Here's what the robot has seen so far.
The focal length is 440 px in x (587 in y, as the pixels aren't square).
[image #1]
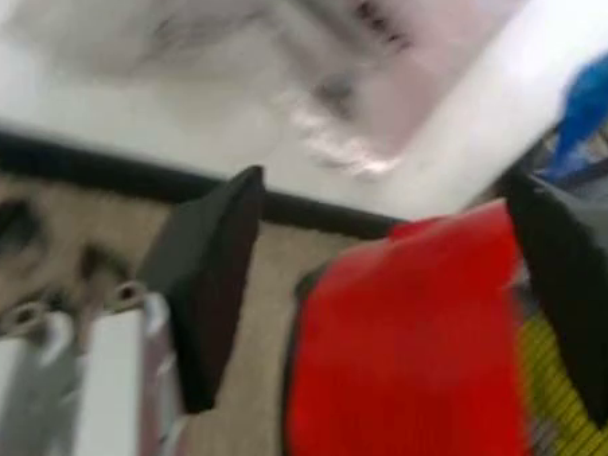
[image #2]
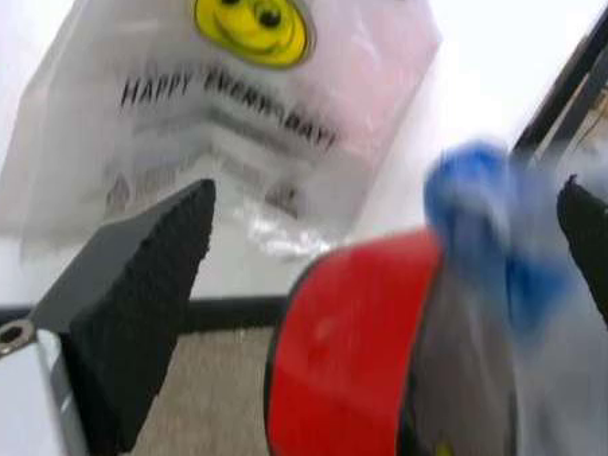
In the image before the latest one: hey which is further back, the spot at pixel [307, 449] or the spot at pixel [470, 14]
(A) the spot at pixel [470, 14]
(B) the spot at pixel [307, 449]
A
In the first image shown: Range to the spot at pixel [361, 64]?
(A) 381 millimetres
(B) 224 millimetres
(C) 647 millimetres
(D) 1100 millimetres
A
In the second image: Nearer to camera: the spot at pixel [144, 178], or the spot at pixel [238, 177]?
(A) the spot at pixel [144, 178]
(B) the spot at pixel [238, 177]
A
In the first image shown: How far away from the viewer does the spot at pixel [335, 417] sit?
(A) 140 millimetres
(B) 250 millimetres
B
